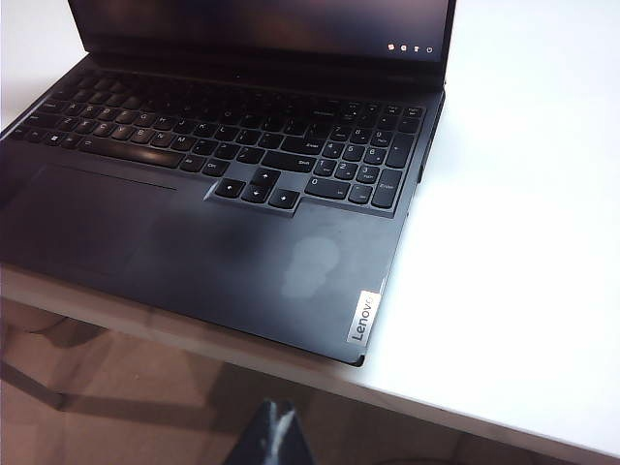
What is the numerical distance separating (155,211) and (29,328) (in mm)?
1081

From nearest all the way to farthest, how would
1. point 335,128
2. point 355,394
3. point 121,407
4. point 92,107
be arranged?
point 355,394 < point 335,128 < point 92,107 < point 121,407

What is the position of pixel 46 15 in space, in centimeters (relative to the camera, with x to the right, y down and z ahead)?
(-35.3, -28.4, 57.8)

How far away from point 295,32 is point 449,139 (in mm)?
153

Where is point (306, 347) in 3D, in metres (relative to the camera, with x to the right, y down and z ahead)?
(-0.005, 0.061, 0.230)

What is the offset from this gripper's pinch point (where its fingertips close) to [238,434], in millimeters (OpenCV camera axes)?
(-155, 398, 852)

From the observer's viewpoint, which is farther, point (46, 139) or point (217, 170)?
point (46, 139)

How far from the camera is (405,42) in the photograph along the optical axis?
338 mm

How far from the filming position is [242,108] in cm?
36.9

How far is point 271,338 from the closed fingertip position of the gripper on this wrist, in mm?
143

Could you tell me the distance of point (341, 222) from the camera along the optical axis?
11.06 inches

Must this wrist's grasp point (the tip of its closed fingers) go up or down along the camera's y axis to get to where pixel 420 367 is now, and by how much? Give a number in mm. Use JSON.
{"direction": "down", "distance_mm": 36}

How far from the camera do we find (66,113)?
1.286 ft

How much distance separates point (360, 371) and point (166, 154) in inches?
8.69

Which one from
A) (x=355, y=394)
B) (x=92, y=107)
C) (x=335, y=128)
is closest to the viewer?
(x=355, y=394)

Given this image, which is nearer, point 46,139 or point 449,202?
point 449,202

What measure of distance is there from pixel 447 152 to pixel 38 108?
0.363 m

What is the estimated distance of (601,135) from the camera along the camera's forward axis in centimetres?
32.9

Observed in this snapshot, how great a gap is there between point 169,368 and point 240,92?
856mm

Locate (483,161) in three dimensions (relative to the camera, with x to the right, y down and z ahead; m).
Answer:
(0.124, -0.052, 0.326)

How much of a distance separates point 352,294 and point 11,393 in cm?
115.6

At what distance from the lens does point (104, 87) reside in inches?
16.22

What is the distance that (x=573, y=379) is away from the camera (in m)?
0.224

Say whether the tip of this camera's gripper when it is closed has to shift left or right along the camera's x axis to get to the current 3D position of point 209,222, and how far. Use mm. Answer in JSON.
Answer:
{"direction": "left", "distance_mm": 62}

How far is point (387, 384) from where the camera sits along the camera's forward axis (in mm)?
233

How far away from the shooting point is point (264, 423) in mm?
86

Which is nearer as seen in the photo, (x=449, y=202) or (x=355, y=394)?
(x=355, y=394)
